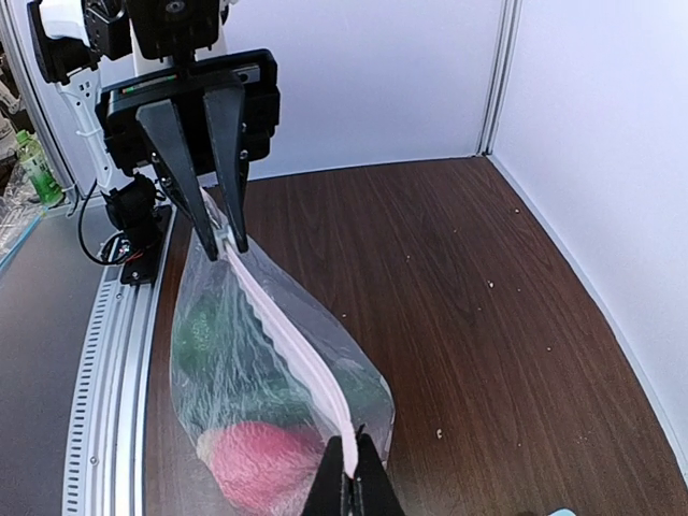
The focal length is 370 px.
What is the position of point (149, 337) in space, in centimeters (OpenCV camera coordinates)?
(-29.6, 12.1, 47.8)

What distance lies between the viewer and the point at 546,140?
625 mm

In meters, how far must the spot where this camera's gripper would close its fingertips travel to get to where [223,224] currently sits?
0.12

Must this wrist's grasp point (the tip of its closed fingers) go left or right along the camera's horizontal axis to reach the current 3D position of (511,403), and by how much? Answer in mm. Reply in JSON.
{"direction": "right", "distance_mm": 206}

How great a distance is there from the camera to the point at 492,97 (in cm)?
74.4

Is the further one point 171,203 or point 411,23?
point 171,203

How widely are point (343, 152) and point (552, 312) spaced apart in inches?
20.91

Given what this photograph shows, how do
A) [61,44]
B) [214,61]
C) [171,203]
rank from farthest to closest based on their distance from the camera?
1. [171,203]
2. [61,44]
3. [214,61]

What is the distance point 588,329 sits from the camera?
480mm

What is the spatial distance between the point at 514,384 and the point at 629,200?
1.101ft

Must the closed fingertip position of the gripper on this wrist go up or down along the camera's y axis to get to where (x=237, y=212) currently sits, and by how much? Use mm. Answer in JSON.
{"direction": "up", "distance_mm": 74}

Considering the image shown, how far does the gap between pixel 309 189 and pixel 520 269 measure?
0.42 m

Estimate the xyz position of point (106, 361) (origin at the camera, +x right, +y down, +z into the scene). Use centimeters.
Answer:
(-35.8, 15.7, 44.2)

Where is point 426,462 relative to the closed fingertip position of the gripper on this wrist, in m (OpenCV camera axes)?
(0.087, 0.183, 0.275)

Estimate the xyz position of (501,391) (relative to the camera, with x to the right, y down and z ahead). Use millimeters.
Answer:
(198, 177, 424)

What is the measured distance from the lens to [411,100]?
28.64 inches

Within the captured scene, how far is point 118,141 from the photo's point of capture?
0.16 metres

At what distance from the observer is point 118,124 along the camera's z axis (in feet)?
0.49

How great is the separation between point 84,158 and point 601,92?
103.1 cm

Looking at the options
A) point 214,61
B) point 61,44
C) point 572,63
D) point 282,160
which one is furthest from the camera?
point 282,160

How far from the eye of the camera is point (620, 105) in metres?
0.42

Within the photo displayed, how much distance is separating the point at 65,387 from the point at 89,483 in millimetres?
158

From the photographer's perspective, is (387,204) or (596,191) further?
(387,204)

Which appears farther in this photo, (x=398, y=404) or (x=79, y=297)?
(x=79, y=297)

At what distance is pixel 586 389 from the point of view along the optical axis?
0.41 meters

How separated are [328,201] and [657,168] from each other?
1.866 feet

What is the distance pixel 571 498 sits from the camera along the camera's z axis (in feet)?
1.03
